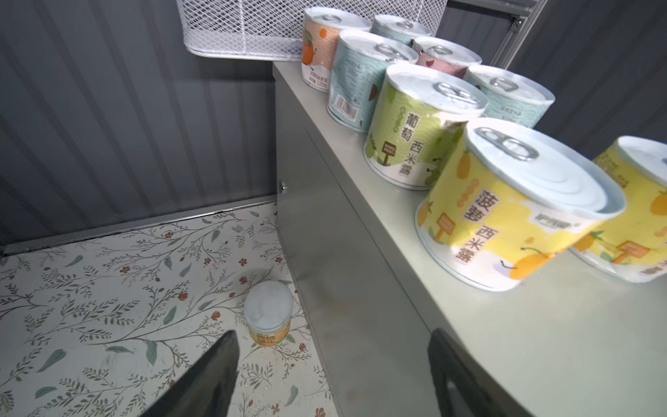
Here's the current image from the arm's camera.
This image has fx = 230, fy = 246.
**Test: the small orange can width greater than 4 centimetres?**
yes

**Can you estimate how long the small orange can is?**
10.5 centimetres

